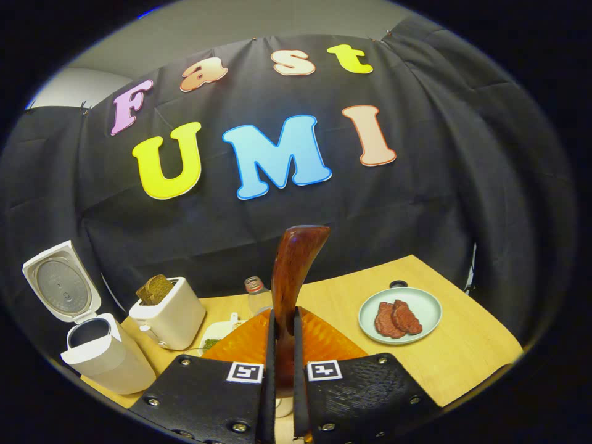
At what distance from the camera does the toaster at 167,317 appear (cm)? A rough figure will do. Approx. 36 centimetres.
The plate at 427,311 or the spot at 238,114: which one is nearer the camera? The plate at 427,311.
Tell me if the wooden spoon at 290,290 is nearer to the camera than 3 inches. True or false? False.
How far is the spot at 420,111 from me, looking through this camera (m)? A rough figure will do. Approx. 0.64 metres.
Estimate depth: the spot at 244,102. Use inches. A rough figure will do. Approx. 25 inches.
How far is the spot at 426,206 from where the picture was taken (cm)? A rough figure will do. Approx. 71 centimetres.
